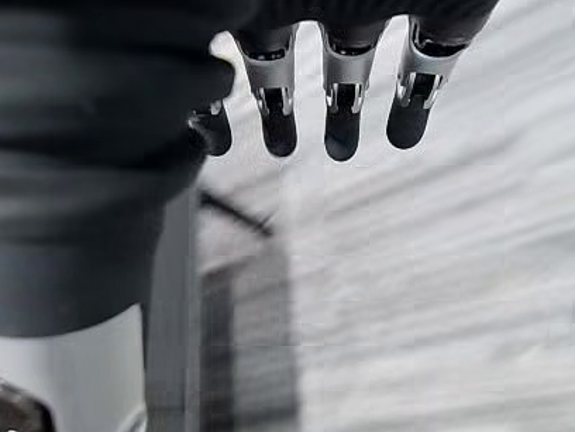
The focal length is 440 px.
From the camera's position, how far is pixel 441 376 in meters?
0.656

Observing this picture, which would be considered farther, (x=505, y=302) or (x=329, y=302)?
(x=329, y=302)

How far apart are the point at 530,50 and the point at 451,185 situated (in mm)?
256

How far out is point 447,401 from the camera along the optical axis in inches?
25.17

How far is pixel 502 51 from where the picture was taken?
0.784 m

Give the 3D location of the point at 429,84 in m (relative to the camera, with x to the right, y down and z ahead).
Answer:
(0.046, -0.042, 0.147)

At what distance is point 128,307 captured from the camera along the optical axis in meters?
0.074

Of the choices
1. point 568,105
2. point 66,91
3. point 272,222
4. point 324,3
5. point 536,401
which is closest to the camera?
point 66,91

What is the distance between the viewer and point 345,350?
76.0 cm

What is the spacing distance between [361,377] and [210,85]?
0.733 m

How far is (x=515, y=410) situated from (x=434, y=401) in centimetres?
11.0

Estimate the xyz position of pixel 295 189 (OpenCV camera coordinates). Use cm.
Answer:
(1.6, -5.4, 95.0)

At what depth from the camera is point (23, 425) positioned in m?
0.072

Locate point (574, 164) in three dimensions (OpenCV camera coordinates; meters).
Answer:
(0.420, -0.074, 0.654)

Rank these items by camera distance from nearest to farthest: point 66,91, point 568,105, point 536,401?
point 66,91 → point 536,401 → point 568,105

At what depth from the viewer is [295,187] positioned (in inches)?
37.53

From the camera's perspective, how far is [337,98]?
169 millimetres

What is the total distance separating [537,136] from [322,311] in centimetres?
45.8

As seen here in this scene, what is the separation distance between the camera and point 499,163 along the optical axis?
71.9cm

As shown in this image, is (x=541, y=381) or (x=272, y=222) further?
(x=272, y=222)

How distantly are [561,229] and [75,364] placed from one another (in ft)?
2.311

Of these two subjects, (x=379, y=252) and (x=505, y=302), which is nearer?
(x=505, y=302)

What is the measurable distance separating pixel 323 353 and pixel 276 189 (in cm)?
37.1
